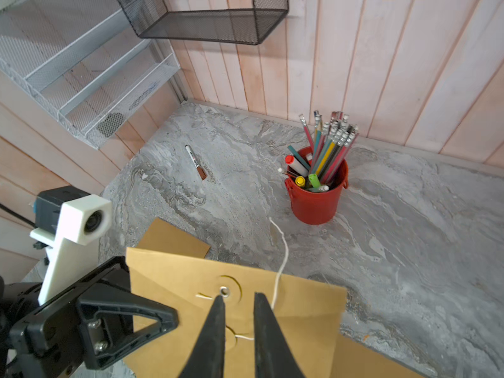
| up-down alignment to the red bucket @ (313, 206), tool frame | Down by 0.108 m |
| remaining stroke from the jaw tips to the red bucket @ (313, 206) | 0.257 m |
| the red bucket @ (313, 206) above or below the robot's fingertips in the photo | Above |
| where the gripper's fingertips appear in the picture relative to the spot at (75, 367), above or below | Above |
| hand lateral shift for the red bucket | Right by 0.124 m |
